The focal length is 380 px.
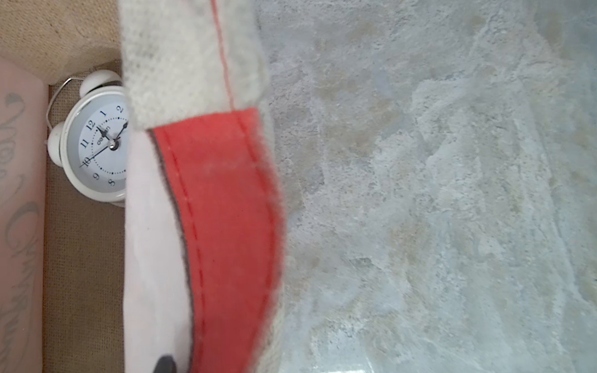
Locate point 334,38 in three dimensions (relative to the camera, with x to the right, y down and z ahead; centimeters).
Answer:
(2.5, -11.1, 31.1)

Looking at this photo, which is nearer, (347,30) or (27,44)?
(27,44)

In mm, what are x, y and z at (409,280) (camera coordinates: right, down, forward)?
(75, 63, 309)

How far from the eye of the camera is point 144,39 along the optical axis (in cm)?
7.7

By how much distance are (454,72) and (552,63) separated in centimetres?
6.5

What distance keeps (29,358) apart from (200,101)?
296 mm

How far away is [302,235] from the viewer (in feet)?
0.992

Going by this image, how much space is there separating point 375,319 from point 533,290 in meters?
0.107

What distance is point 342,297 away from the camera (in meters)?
0.304

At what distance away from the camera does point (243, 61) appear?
0.238ft

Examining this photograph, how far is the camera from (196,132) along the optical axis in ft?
0.259

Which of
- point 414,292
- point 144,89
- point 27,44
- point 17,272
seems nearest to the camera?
point 144,89

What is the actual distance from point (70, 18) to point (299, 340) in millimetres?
261

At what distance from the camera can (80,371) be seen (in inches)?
10.82

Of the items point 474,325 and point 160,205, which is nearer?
point 160,205

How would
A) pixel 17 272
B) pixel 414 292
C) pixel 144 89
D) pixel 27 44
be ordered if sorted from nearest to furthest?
1. pixel 144 89
2. pixel 27 44
3. pixel 17 272
4. pixel 414 292

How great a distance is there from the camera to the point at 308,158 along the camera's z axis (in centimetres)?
30.5

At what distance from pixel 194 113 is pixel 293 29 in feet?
0.831

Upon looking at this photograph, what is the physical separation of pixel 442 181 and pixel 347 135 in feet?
0.242

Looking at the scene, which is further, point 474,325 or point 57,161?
point 474,325

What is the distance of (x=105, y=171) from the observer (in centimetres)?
24.8

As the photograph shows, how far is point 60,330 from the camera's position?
274 mm

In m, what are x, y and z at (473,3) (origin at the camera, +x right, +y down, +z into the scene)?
(0.127, -0.131, 0.321)
